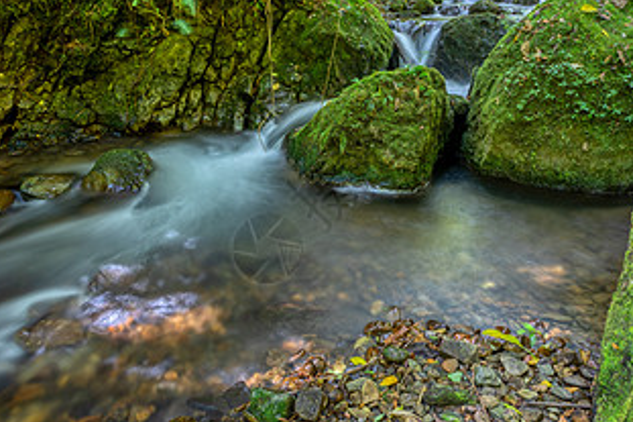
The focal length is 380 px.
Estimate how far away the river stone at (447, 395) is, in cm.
186.5
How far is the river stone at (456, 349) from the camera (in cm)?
219.1
